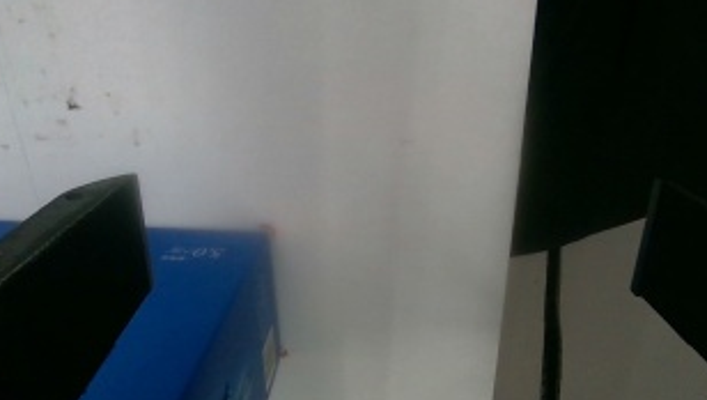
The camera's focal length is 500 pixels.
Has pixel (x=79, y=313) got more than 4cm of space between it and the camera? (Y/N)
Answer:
Y.
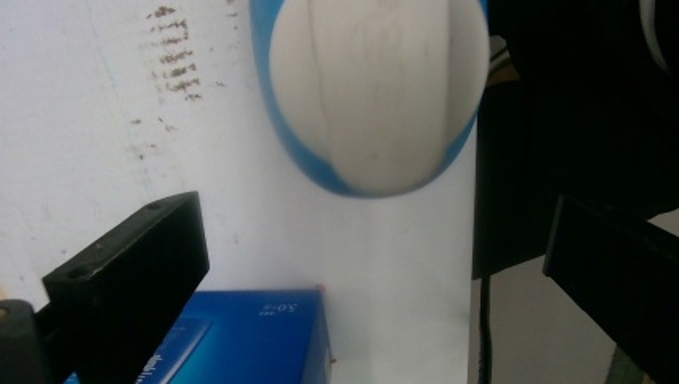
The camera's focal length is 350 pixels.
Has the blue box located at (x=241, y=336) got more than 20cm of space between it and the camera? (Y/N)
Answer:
Y.
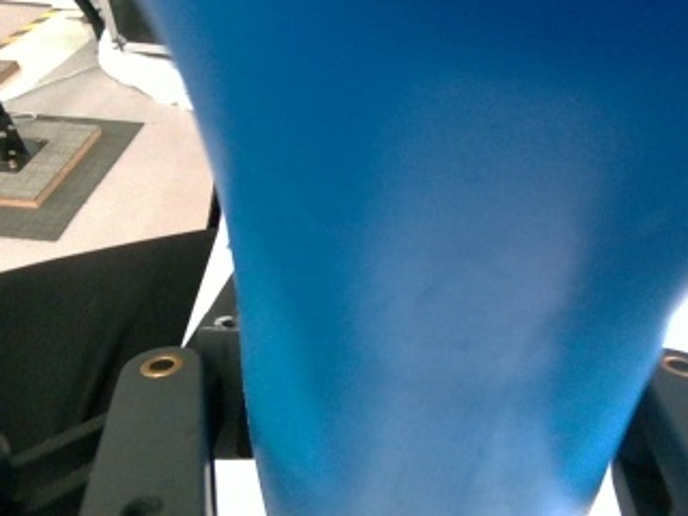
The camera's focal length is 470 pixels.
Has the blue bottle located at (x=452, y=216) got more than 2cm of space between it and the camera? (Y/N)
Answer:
Y.
